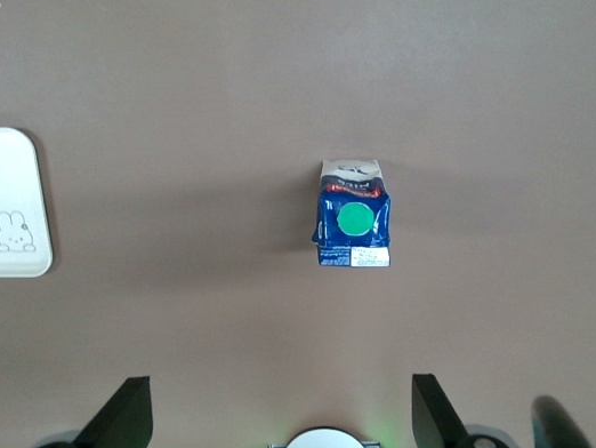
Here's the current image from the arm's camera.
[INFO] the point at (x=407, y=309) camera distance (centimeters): 66.1
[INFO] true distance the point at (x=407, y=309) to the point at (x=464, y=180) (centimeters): 20.8
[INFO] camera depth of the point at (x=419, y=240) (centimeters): 63.2
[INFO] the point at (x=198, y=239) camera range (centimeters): 65.1
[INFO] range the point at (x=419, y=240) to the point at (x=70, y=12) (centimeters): 56.3
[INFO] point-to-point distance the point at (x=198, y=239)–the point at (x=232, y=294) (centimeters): 9.8
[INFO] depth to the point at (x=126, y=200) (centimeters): 64.2
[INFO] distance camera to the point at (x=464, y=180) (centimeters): 60.5
